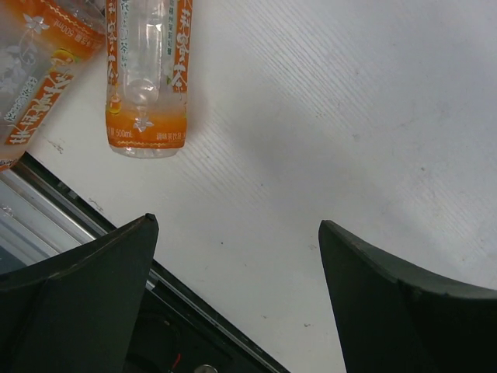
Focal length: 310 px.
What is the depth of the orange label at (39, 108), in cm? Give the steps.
Actual size ≈ 1.5 cm
Endpoints: (30, 102), (46, 113)
Size in the image = sqrt((46 - 30)^2 + (113 - 102)^2) = 19 px
Depth = focal length * actual size / size in the image = 310 * 1.5 / 19 = 24.5 cm
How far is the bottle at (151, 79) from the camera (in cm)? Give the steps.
Actual size ≈ 5.8 cm
Endpoints: (108, 79), (187, 79)
Size in the image = 187 - 108 = 79 px
Depth = focal length * actual size / size in the image = 310 * 5.8 / 79 = 22.8 cm
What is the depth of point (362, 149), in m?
0.282
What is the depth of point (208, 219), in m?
0.317
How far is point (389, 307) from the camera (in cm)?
7.5
